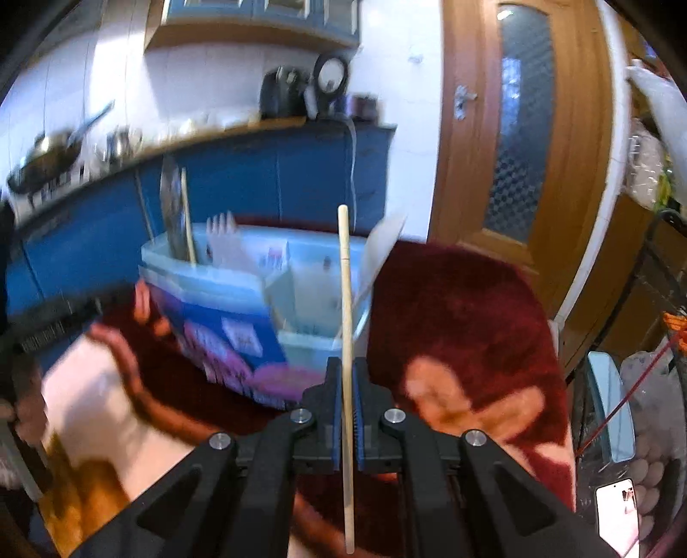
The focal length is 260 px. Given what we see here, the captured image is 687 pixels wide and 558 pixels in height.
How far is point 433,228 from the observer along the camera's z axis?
1.356m

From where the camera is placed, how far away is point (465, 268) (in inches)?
13.96

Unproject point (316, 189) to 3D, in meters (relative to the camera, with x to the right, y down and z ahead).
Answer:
(-0.113, -0.445, 1.013)

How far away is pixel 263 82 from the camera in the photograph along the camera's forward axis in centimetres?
86.1

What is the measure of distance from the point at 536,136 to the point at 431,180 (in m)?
0.626

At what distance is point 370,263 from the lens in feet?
0.480

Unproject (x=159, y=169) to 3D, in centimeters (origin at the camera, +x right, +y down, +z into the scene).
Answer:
(-48.6, -33.8, 50.4)

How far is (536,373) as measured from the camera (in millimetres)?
201

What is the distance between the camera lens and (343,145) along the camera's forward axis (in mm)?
1014

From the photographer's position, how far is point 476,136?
95.5 cm

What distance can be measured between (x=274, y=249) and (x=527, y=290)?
33.2cm

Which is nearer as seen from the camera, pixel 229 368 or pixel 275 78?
pixel 229 368

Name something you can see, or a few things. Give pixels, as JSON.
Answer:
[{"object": "phone", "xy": [618, 511]}, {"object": "caddy", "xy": [258, 275]}, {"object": "wooden chopstick", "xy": [346, 301]}]

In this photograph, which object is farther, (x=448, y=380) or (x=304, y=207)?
(x=304, y=207)

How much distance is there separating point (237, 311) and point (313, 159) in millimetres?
978

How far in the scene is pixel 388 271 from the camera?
0.349 m

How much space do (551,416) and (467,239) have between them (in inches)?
49.64

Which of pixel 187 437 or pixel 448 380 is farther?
pixel 448 380
